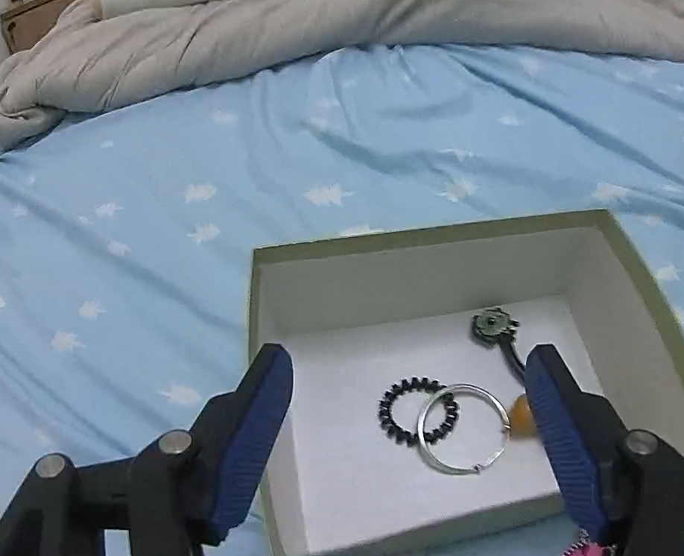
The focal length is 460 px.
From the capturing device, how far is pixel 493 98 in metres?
0.52

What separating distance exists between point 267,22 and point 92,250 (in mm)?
382

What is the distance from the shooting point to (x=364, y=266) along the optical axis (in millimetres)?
295

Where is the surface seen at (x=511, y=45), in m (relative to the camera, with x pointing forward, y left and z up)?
(0.600, -0.252, 0.354)

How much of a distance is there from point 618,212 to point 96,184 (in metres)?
0.58

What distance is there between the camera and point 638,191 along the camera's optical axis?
1.330 ft

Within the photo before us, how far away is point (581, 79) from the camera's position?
0.55 meters

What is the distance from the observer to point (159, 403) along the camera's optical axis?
0.33m

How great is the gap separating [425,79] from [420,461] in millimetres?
469

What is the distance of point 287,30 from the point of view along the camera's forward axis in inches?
22.19

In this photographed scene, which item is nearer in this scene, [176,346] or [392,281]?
[392,281]

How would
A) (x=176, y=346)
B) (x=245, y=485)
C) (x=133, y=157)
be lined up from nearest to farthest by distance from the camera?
(x=245, y=485)
(x=176, y=346)
(x=133, y=157)

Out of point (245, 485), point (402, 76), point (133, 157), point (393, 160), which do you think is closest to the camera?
point (245, 485)

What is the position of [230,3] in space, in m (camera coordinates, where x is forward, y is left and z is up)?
(0.582, 0.180, 0.399)

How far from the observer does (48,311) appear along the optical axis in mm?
382

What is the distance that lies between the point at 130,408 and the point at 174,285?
11.7cm

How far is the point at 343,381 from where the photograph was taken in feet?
1.10

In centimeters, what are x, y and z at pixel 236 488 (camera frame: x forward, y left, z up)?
(8.1, 2.1, -4.1)

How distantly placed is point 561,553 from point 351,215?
1.094 feet

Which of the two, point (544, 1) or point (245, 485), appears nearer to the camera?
point (245, 485)

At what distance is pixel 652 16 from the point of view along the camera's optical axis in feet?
1.99

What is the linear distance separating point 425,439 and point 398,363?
2.48 inches
